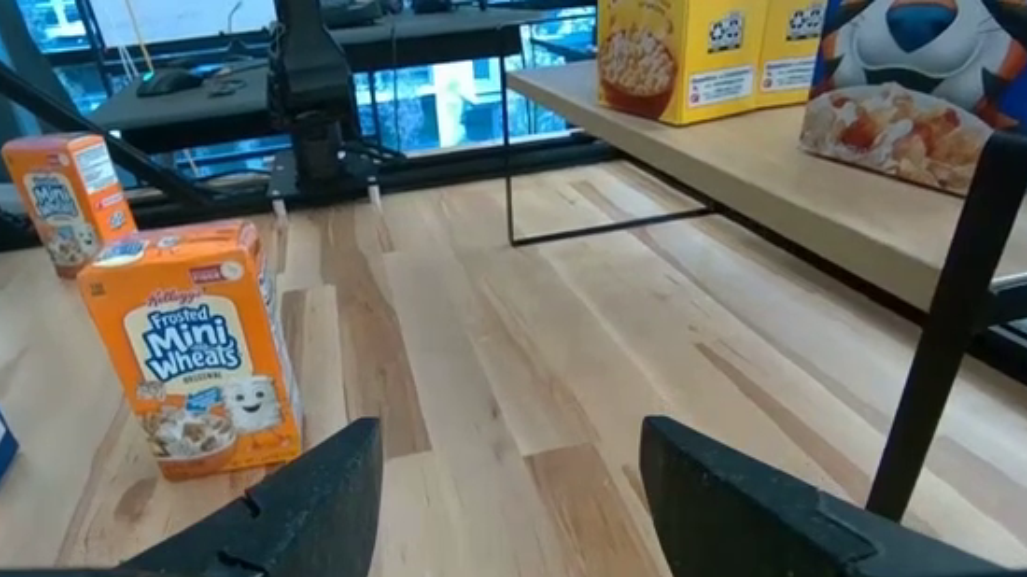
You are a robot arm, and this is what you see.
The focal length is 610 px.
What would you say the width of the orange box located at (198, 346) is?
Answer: about 0.077 m
